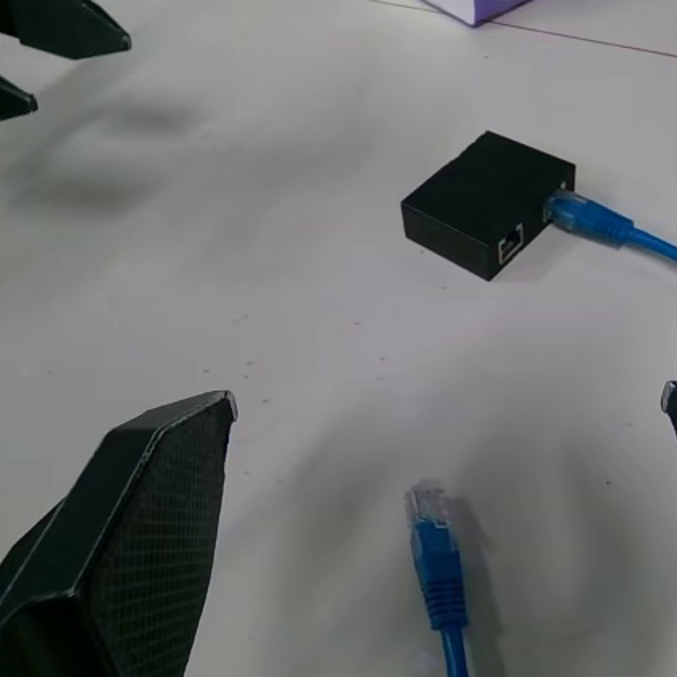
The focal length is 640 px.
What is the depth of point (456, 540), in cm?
18.2
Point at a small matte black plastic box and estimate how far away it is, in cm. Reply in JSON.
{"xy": [477, 212], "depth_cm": 22.9}
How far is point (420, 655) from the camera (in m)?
0.167
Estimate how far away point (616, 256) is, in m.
0.229
